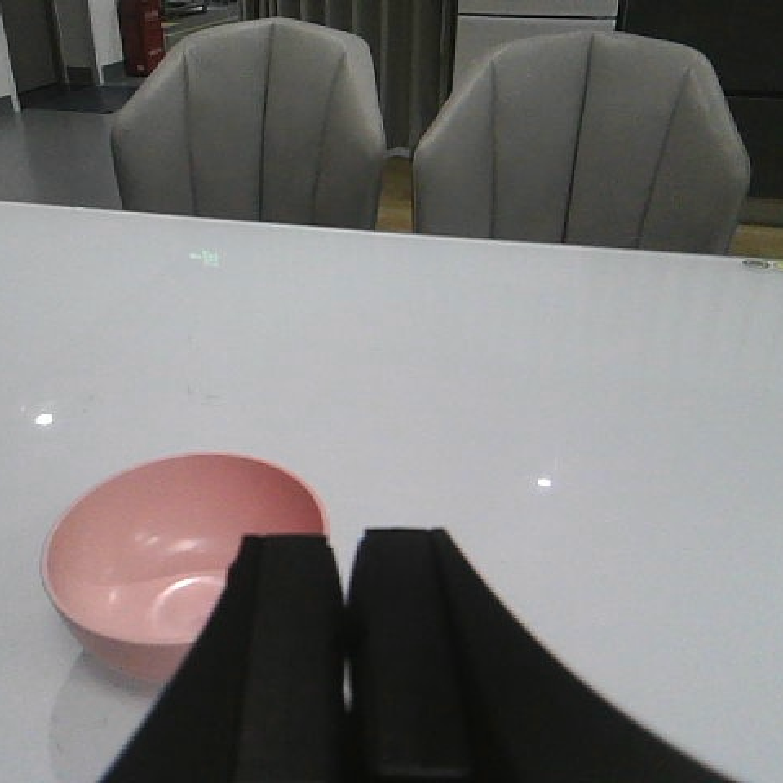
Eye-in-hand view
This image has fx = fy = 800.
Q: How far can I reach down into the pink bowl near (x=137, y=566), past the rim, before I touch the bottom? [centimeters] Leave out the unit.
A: 4.8
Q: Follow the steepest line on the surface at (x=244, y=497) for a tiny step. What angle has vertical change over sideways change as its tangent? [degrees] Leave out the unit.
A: 62
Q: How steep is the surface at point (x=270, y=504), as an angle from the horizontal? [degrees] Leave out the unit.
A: 65
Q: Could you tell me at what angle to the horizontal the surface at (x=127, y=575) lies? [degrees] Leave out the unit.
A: 28
